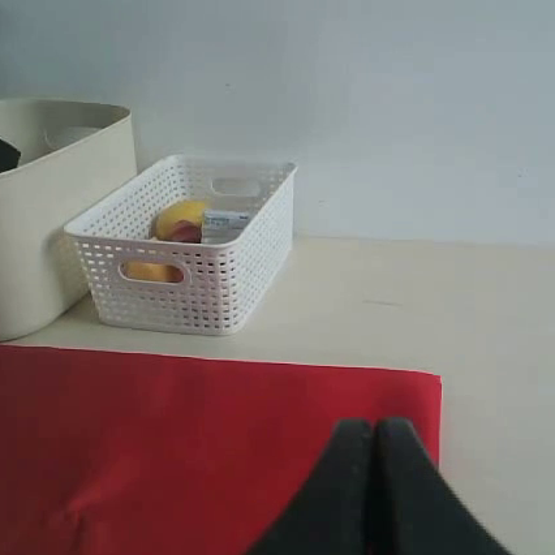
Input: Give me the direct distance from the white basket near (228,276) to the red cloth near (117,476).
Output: 7.0 inches
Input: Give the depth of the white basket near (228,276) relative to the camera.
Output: 20.3 inches
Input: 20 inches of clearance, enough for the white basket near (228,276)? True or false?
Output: true
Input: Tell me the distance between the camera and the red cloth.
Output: 15.6 inches
